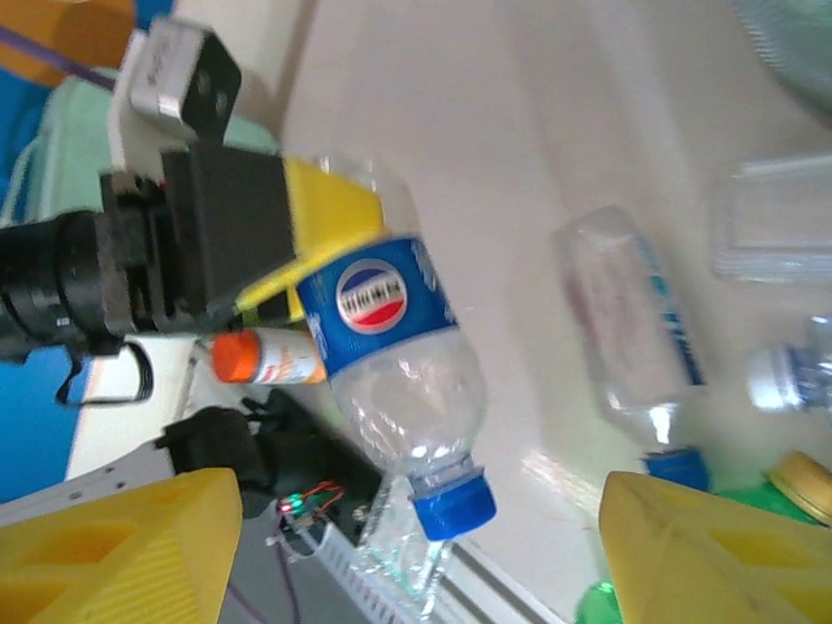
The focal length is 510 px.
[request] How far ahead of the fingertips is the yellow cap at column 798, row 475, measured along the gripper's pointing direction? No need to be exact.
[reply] about 10 cm
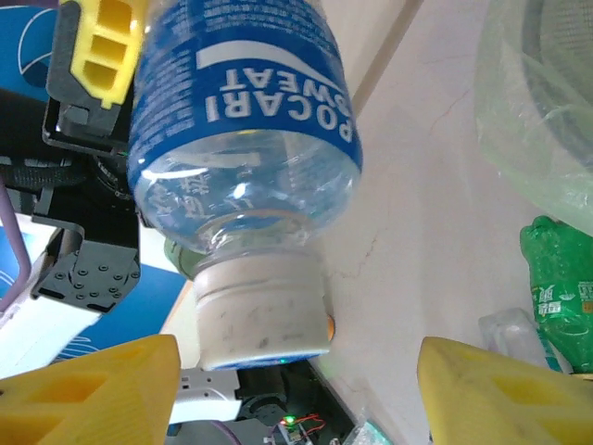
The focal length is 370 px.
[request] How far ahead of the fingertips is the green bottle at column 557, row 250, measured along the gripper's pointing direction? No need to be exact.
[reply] about 22 cm
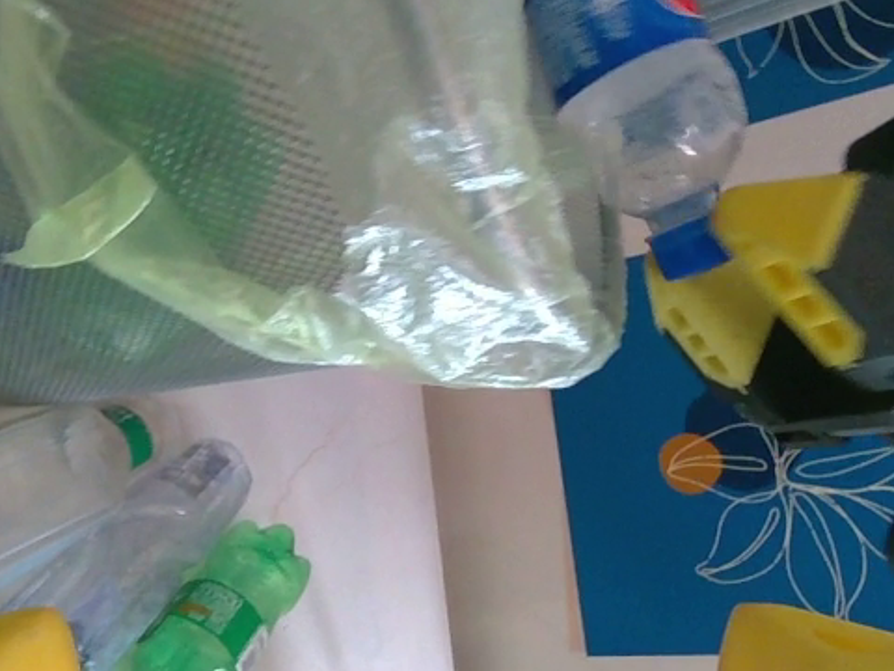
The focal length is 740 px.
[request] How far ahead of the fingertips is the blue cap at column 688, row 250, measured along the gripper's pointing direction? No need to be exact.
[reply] about 18 cm
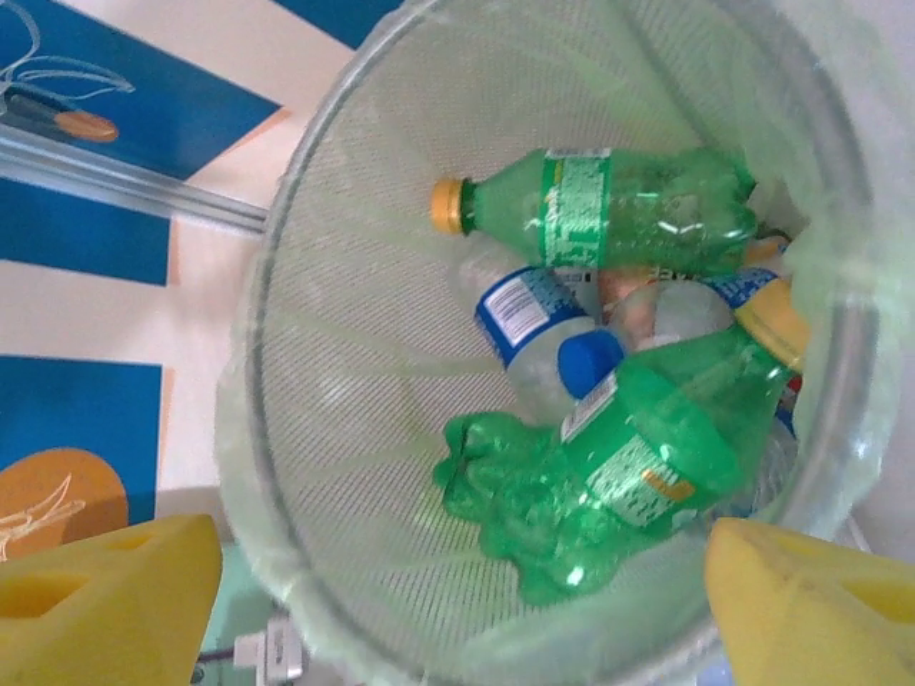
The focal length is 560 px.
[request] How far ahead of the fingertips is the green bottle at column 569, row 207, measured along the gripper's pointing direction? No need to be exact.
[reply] about 20 cm
